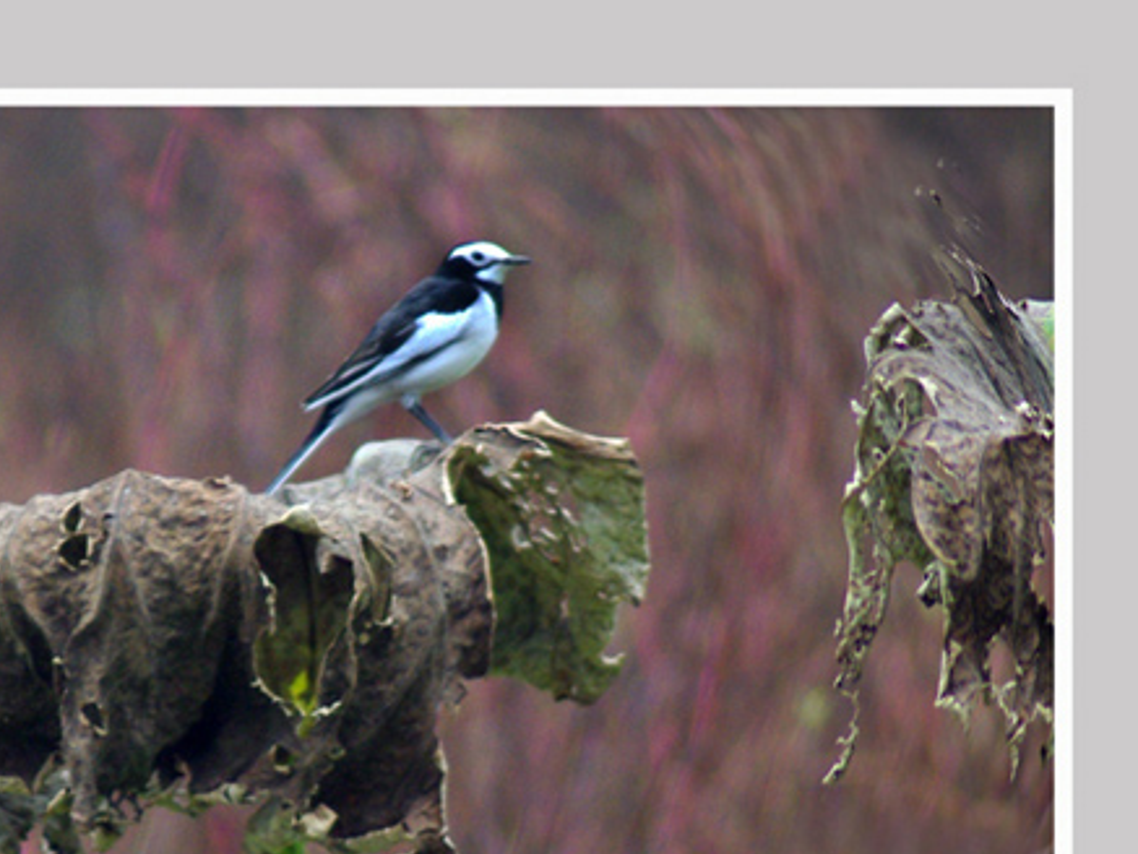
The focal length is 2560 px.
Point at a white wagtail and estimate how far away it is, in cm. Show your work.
Location: (415, 344)
Opposite edges: (269, 485), (524, 256)
Apparent span = √((524 − 269)² + (485 − 256)²) = 343 px
Real span ≈ 17.0 cm
Depth = focal length × real span / apparent span = 2560 × 17.0 / 343 = 126.9 cm
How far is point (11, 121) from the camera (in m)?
1.27
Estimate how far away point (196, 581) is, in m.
1.14
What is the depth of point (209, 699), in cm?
115.7
